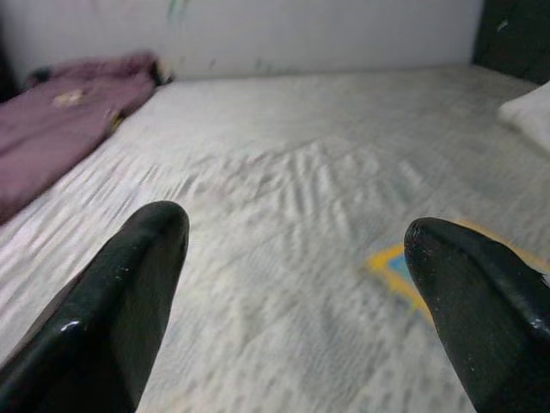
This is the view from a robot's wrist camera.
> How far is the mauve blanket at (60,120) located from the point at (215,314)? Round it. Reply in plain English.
Somewhere around 0.82 meters.
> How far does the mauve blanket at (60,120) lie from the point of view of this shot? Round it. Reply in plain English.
0.91 meters or so.
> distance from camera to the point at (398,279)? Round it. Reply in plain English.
Around 0.38 meters.
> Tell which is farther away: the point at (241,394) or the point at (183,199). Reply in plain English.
The point at (183,199), it's more distant.
